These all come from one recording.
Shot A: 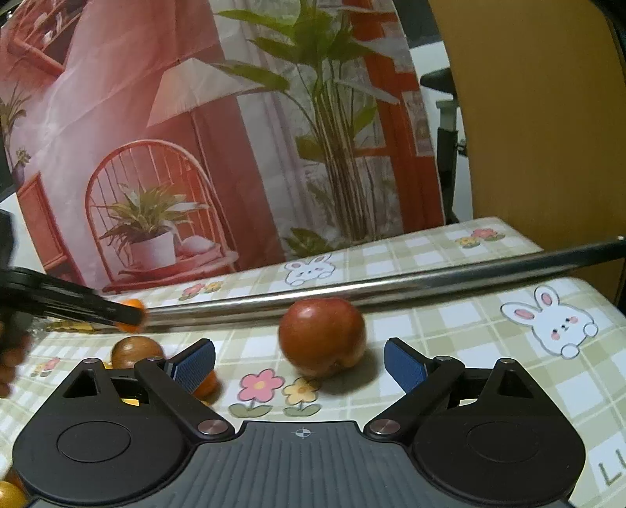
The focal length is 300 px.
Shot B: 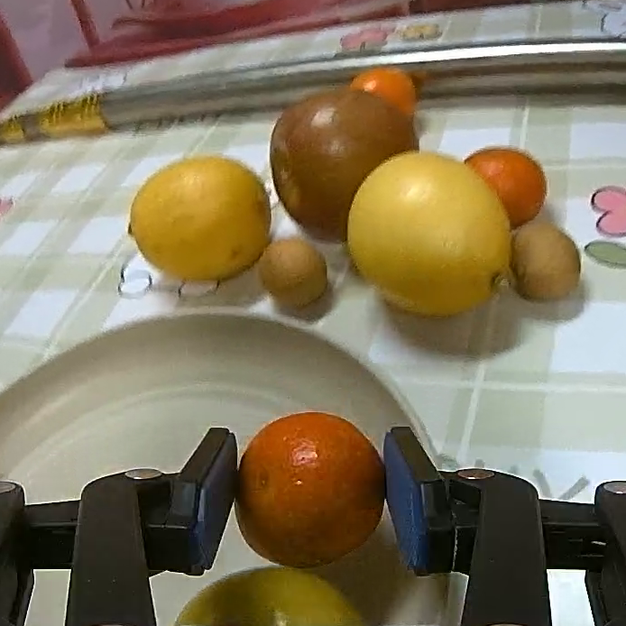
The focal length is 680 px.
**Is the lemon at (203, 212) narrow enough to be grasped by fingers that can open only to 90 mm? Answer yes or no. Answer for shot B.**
Yes.

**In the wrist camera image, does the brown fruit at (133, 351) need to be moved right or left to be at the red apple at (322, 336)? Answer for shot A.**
right

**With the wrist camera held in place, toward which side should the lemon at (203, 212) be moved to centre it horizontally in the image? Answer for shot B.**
right

